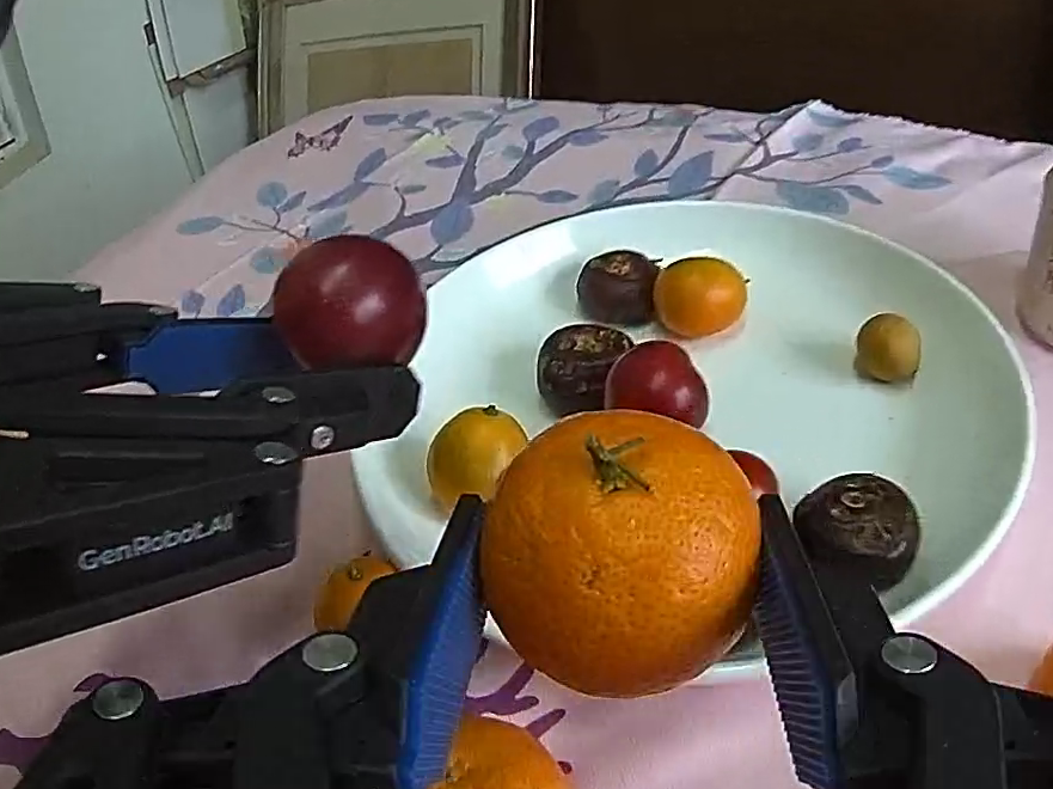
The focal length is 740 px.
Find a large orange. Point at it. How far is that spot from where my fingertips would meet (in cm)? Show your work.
Where the fingertips would meet: at (628, 531), depth ≈ 12.9 cm
Large orange: at (620, 525), depth ≈ 10.0 cm
Ahead = object depth - fingertip depth = 10.0 - 12.9 = -2.9 cm
Right of the fingertips ≈ -0.1 cm
Down from the fingertips ≈ -0.9 cm
Total distance = √(ahead² + right² + down²) = √((-2.9)² + (-0.1)² + (-0.9)²) = 3.0 cm
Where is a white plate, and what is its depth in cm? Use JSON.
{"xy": [953, 433], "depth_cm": 25.8}
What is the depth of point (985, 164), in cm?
45.9
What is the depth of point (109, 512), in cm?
7.4
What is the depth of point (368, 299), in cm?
16.6
